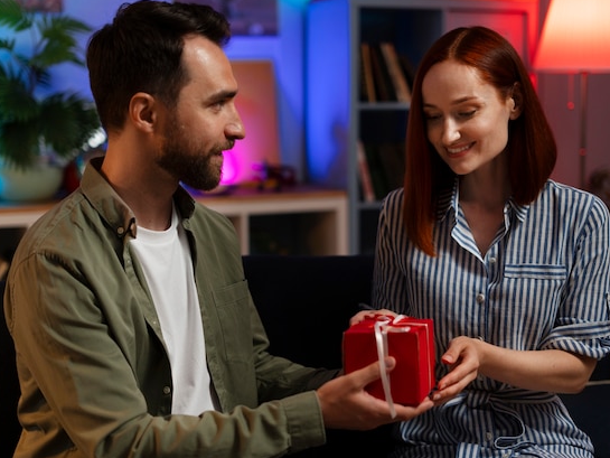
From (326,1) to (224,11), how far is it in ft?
1.55

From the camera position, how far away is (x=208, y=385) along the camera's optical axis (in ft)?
5.72

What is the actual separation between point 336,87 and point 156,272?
8.71 ft

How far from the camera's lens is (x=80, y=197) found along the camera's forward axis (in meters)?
1.61

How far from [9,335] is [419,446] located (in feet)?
2.68

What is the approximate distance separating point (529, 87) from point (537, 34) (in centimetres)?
324

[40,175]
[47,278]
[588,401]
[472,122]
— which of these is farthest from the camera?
[40,175]

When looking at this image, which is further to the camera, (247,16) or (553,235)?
(247,16)

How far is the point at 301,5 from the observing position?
446 centimetres

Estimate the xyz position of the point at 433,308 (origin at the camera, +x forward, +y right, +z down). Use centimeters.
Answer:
(180, 25, 15)

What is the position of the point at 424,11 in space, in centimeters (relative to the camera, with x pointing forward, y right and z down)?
(432, 55, -100)

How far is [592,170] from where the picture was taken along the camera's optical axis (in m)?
5.11

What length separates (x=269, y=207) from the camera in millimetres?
3992

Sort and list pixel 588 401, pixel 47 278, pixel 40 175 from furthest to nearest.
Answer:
1. pixel 40 175
2. pixel 588 401
3. pixel 47 278

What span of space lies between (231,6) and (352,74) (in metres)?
0.71

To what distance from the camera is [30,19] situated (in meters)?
3.83

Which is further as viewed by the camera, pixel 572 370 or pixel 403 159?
pixel 403 159

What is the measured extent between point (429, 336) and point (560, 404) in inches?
16.6

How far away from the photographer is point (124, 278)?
1566 millimetres

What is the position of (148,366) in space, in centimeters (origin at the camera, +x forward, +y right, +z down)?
(161, -27, 24)

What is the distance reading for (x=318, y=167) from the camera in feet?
14.7

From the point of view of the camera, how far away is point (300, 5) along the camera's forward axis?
4.46 metres
